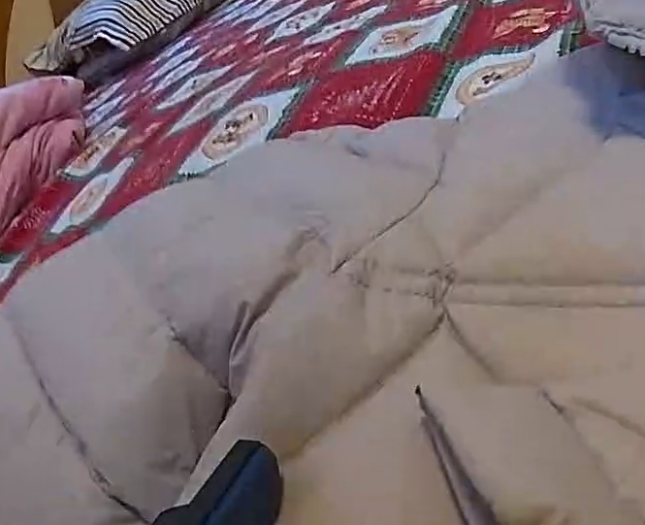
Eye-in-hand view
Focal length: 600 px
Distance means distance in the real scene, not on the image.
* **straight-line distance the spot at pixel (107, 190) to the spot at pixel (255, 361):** 44.2 cm
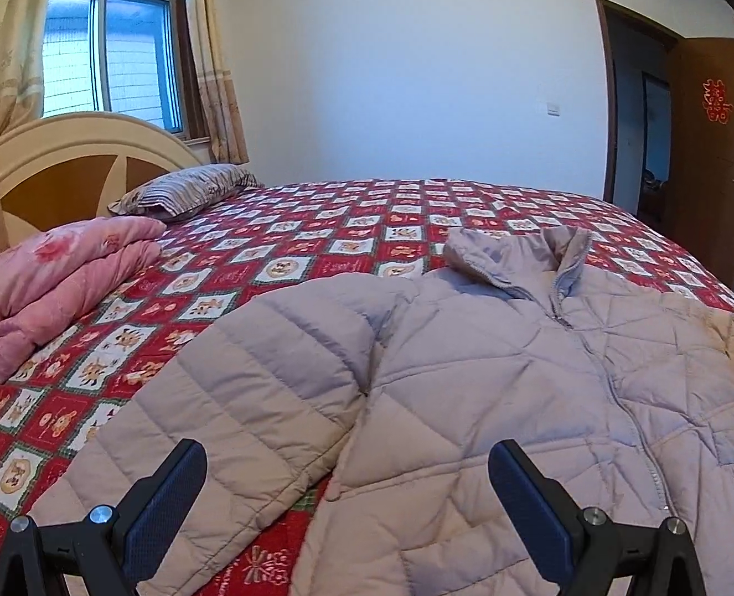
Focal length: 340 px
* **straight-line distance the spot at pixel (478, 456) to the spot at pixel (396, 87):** 212.6 cm
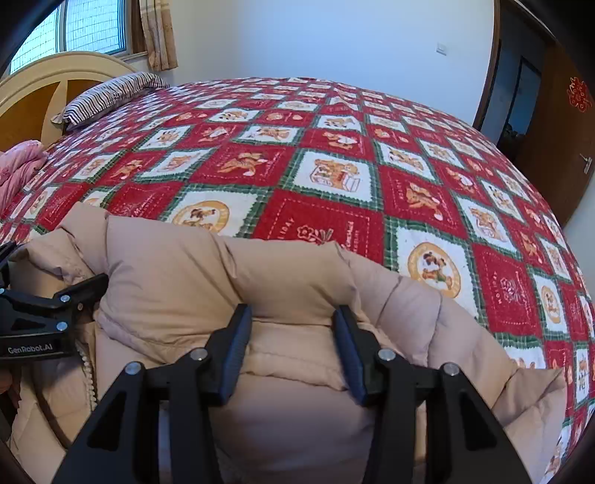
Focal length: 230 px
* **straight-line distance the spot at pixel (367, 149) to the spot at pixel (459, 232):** 16.4 cm
